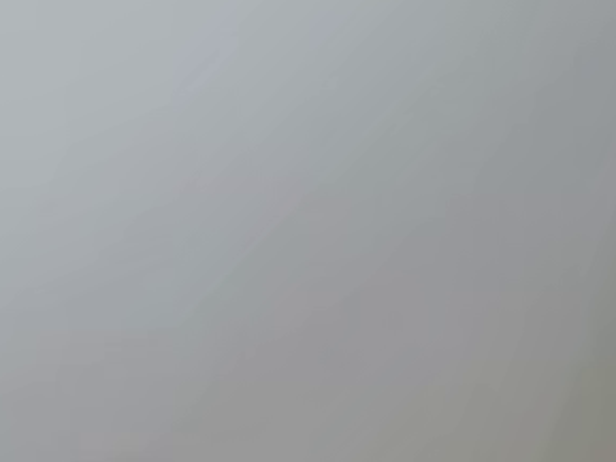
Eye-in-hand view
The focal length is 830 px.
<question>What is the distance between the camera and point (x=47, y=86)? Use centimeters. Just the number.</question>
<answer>48.3</answer>
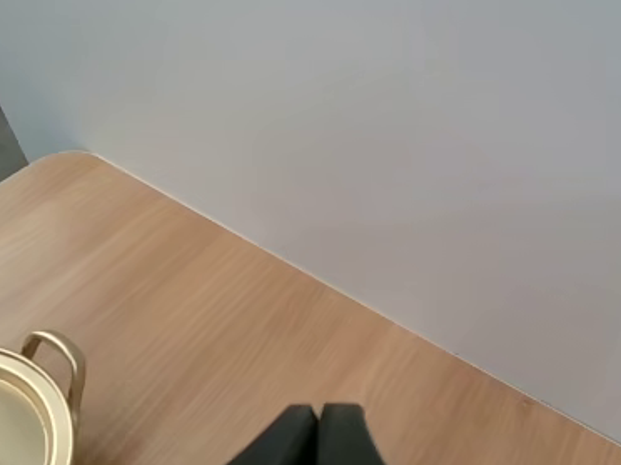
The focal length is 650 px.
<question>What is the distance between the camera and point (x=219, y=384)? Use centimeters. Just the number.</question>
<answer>53.9</answer>
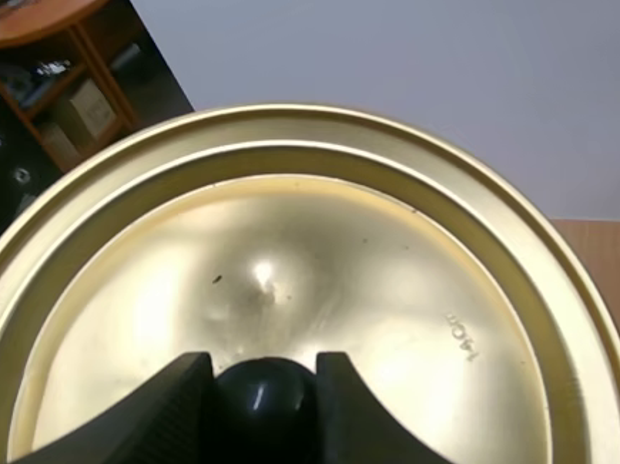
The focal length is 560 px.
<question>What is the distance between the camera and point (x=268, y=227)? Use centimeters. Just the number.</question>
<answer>15.1</answer>
